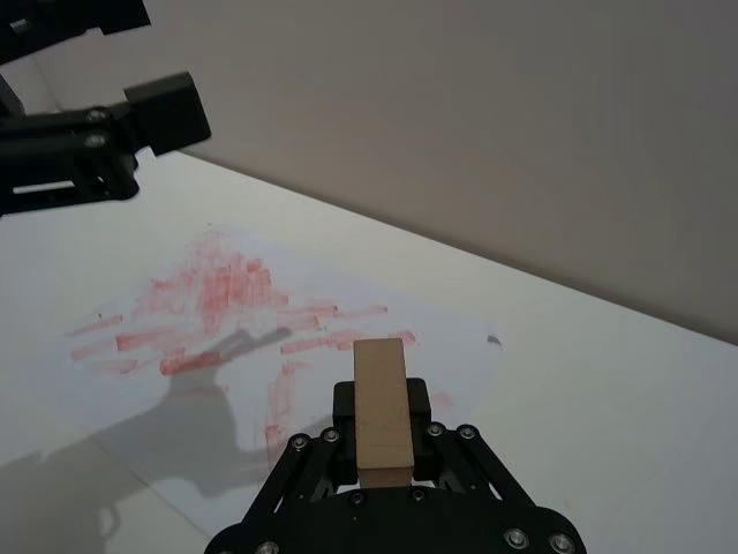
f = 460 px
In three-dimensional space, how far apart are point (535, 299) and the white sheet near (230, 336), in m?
Roughly 0.239 metres.
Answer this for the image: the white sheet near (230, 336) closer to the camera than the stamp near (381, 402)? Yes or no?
No.
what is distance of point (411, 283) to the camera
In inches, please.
Roughly 14.9 inches.
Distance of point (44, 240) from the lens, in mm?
Roughly 446 millimetres.
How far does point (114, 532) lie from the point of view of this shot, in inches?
Roughly 9.6 inches.
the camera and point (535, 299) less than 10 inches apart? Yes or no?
No.
